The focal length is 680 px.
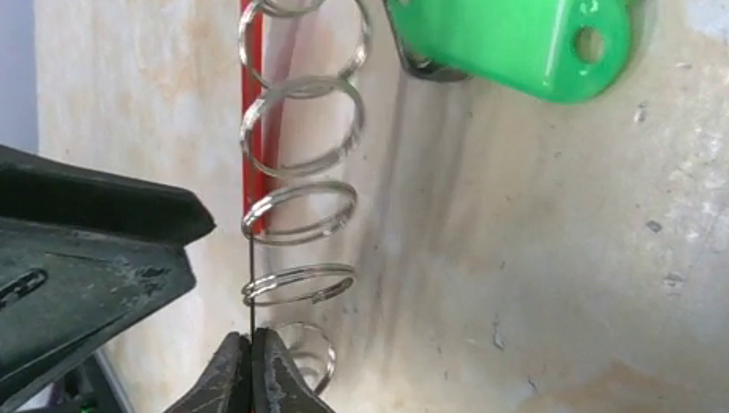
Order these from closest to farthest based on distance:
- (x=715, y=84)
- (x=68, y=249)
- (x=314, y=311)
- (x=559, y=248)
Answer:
(x=715, y=84)
(x=559, y=248)
(x=68, y=249)
(x=314, y=311)

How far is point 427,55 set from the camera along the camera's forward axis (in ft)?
0.477

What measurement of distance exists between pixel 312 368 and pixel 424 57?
0.315ft

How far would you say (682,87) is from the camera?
0.347ft

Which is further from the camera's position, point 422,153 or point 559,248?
point 422,153

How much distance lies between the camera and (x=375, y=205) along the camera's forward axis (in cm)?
16.9

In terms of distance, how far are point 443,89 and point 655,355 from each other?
6.6cm

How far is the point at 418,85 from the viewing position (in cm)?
15.3

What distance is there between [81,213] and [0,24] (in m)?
0.470

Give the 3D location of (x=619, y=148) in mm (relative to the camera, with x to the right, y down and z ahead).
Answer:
(40, -9, 114)

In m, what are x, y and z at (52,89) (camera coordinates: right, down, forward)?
(-0.234, -0.089, 0.491)

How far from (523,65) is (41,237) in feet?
0.353

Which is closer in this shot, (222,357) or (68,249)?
(222,357)

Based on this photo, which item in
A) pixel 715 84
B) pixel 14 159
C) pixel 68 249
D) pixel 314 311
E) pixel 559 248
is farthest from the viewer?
pixel 314 311

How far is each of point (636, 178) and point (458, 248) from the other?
4.2 cm

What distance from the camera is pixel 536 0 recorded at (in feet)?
0.390

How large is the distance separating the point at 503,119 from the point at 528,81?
0.042ft

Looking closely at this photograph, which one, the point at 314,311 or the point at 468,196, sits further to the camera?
the point at 314,311

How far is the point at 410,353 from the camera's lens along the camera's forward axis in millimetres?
161

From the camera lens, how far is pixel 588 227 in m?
0.120

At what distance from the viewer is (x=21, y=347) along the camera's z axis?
0.161 m

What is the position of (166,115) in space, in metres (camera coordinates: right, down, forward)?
(-0.086, -0.039, 0.289)

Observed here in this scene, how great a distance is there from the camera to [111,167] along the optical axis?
0.373 metres
